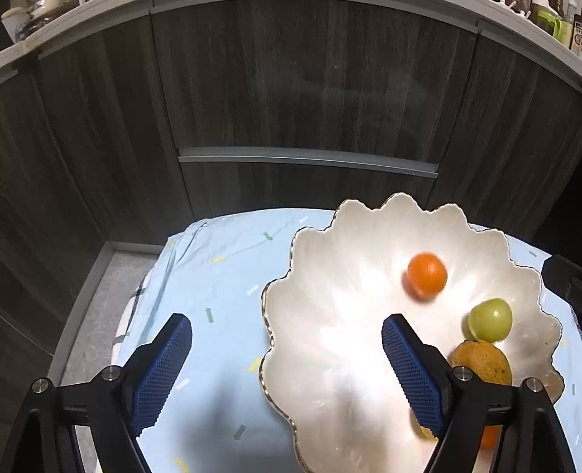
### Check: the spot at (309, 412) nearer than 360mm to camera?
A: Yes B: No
A

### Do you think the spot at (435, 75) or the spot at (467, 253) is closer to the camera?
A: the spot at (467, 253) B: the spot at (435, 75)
A

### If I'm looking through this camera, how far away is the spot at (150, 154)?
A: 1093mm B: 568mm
B

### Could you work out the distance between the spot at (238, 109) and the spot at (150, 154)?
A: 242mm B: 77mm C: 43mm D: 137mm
A

